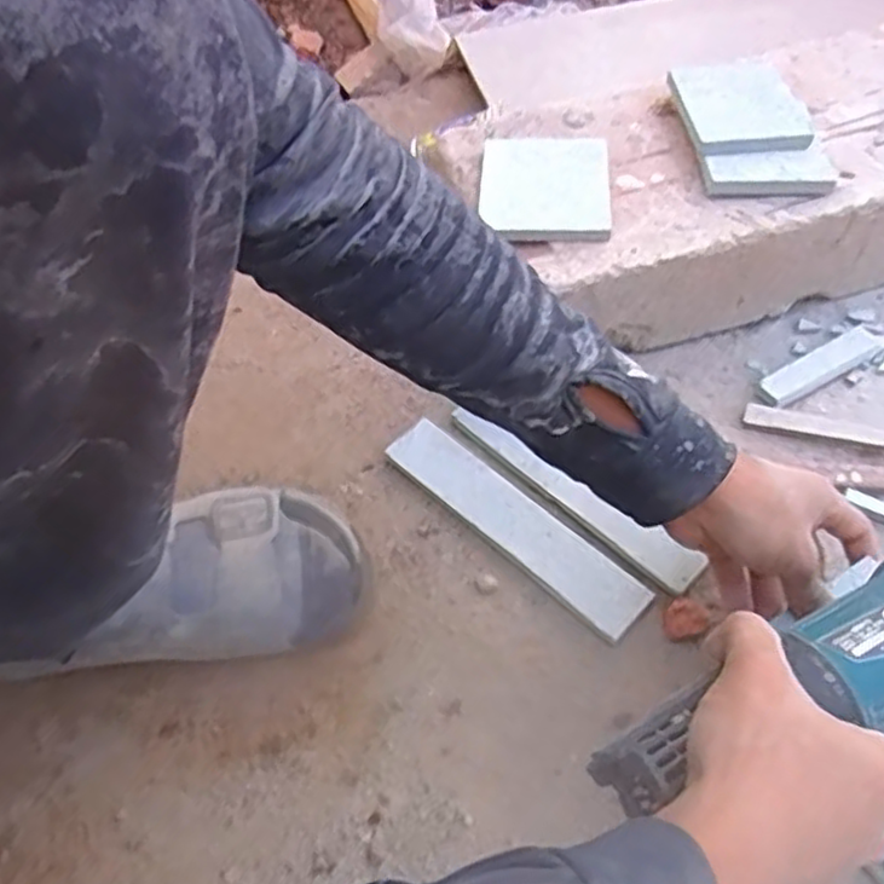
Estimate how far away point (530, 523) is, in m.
0.527
